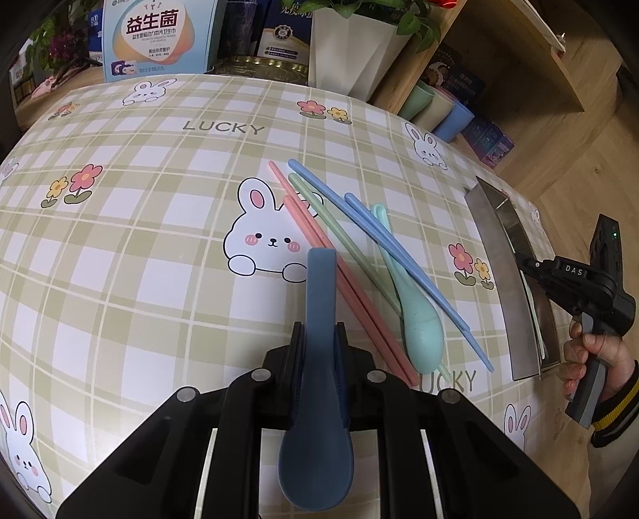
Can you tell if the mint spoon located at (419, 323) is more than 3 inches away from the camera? yes
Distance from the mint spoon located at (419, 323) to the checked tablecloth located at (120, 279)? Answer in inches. Somewhere around 8.2 inches.
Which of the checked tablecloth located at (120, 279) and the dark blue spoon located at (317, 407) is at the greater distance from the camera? The checked tablecloth.
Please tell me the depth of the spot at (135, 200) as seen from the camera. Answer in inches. Its depth is about 6.1 inches.
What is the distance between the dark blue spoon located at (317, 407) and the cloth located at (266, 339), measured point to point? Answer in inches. Around 2.2 inches, point to point.
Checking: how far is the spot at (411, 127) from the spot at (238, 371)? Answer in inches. Roughly 16.6 inches.
